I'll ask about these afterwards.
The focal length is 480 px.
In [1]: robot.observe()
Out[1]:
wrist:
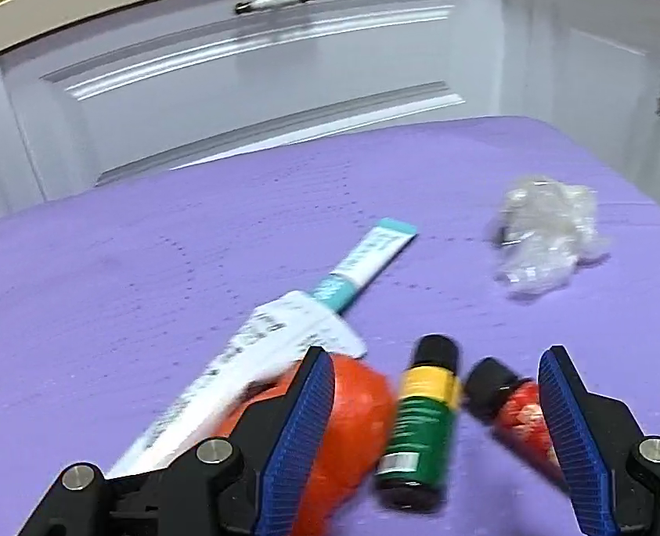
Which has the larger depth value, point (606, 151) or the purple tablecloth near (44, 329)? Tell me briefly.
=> Farther: point (606, 151)
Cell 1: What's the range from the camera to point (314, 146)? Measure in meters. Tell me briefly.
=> Close to 0.373 metres.
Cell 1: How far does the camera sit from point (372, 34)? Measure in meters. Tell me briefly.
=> Roughly 0.684 metres from the viewpoint.
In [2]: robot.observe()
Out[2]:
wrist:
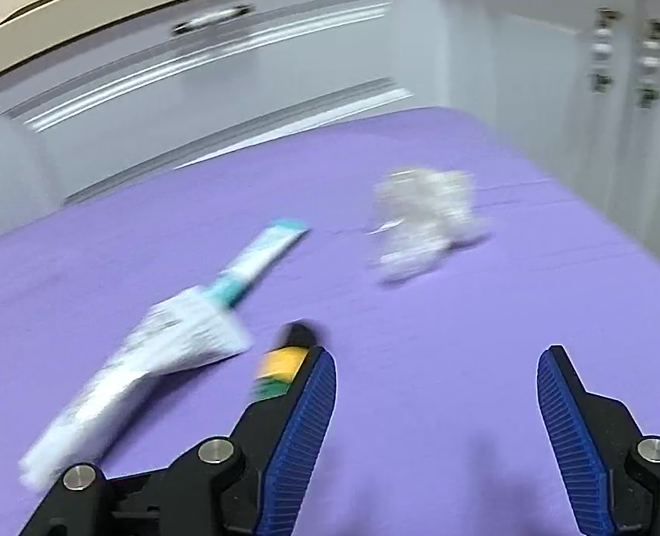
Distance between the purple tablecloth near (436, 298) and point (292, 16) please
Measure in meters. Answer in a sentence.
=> It's about 0.612 metres.
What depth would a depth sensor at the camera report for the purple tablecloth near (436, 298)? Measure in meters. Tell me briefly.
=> 0.237 metres.
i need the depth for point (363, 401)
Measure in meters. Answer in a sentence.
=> That's 0.202 metres.
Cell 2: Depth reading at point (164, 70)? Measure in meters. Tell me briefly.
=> 0.644 metres or so.
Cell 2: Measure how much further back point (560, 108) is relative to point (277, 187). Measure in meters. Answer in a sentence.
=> My estimate is 0.293 metres.
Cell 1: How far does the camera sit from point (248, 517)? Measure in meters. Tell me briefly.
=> Depth: 0.071 metres.
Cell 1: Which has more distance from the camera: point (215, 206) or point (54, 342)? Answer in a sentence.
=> It would be point (215, 206).
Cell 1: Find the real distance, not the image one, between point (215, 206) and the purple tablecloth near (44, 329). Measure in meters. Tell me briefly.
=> About 0.142 metres, straight-line.
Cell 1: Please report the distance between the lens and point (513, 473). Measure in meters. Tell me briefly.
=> 0.157 metres, roughly.
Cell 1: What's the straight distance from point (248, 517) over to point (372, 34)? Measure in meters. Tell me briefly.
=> Just about 0.735 metres.
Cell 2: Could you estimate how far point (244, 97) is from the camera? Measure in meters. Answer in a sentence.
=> I'd estimate 0.720 metres.
